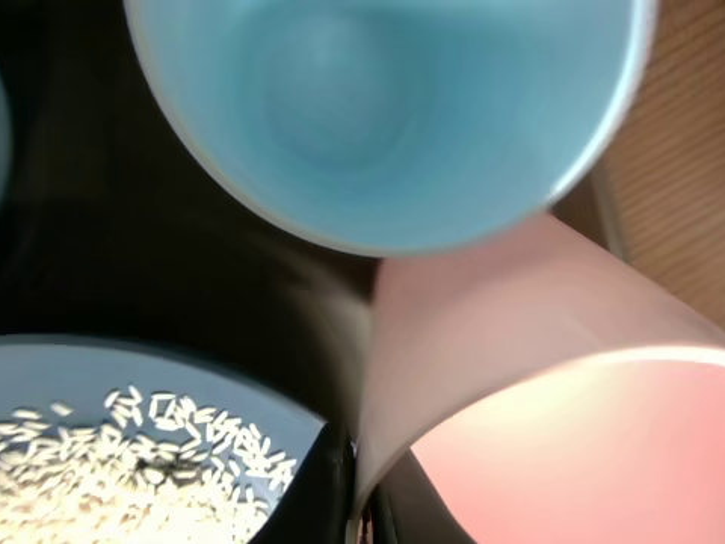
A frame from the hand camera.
(1) Estimate the distance between the camera and point x=677, y=35. (in m) A rough figure will do.
Solution: 0.17 meters
(2) Estimate the camera's range to point x=695, y=301. (in m) A rough figure will do.
Solution: 0.19 meters
(3) From the camera, how far is point x=417, y=26? (in m) A rough figure will do.
Solution: 0.14 meters
(4) What's the range from the camera to point x=236, y=245? (in m) A rough figure will do.
Solution: 0.15 meters
